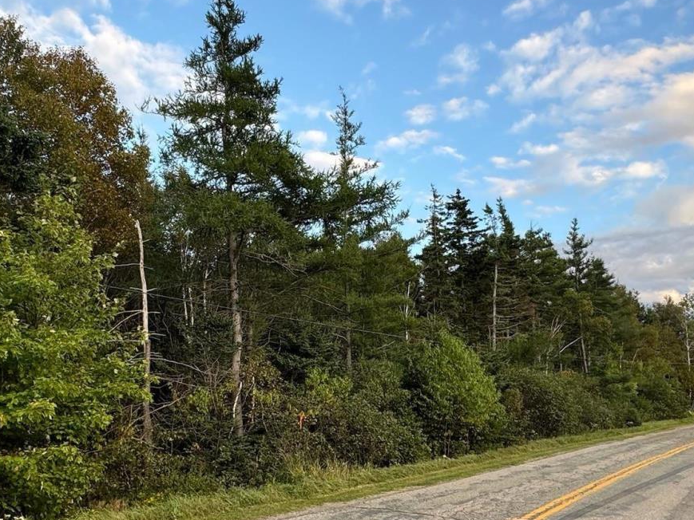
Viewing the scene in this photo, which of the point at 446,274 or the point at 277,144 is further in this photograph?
the point at 446,274

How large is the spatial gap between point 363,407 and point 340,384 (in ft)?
3.48

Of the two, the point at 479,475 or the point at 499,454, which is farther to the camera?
the point at 499,454

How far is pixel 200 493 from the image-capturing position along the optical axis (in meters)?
9.75

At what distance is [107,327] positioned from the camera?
1052 cm

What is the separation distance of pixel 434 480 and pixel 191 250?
1260cm

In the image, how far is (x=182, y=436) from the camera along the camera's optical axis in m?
11.6

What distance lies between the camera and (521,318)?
36.2 m

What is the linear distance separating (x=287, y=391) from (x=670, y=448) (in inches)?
559

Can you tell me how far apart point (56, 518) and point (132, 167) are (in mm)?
12396

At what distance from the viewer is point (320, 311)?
2187 cm

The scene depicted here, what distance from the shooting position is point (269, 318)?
1811 cm

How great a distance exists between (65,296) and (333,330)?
1355 centimetres

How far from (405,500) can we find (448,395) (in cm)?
1031

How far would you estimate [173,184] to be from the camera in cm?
1423

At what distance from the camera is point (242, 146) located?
1467 cm

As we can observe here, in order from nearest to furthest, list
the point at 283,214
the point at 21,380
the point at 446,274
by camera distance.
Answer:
1. the point at 21,380
2. the point at 283,214
3. the point at 446,274

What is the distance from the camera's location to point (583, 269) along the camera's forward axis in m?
47.6

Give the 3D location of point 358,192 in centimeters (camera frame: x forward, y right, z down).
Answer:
(1658, 28, -197)

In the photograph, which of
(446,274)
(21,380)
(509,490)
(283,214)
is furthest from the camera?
(446,274)

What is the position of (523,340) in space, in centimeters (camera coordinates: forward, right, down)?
(3173, 1004, 483)

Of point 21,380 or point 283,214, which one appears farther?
point 283,214

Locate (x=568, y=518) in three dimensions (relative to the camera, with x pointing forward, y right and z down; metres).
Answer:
(8.28, 3.39, 4.04)
